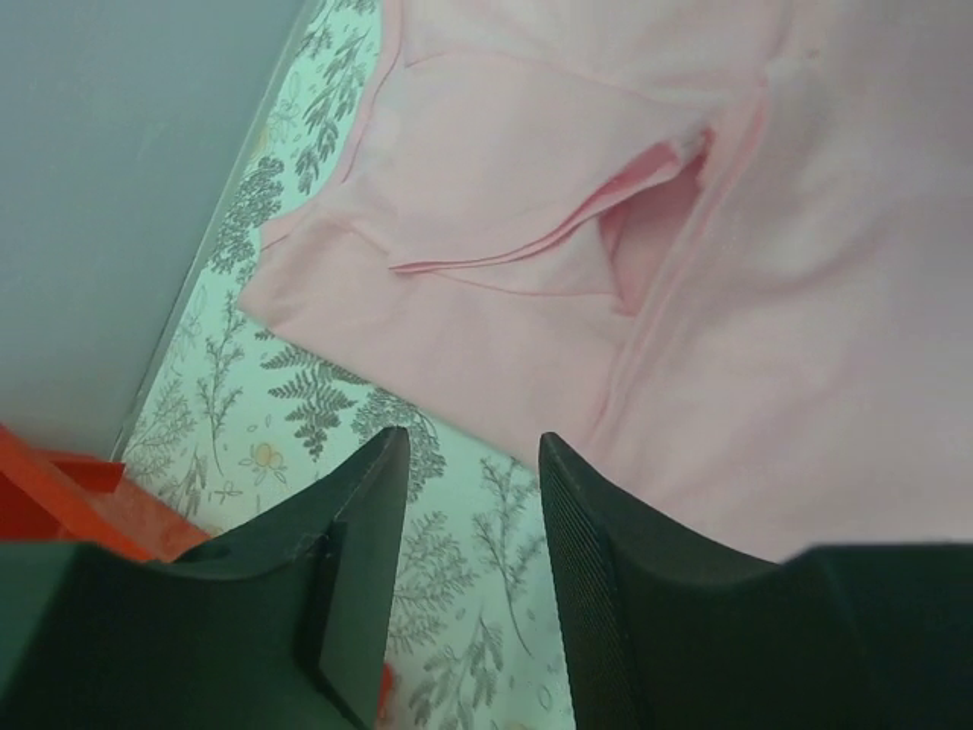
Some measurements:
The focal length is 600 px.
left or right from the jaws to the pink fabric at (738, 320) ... right
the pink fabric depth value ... 24.7 centimeters
